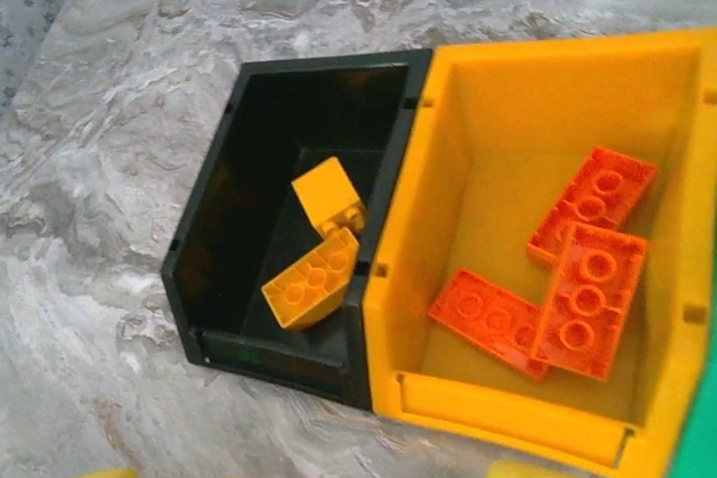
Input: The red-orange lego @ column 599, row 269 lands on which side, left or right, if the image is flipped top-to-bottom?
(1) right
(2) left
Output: 1
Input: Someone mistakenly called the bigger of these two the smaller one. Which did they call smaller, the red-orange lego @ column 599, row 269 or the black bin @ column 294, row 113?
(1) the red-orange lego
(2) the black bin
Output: 2
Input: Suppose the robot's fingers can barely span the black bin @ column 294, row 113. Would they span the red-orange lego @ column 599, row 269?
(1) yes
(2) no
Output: 1
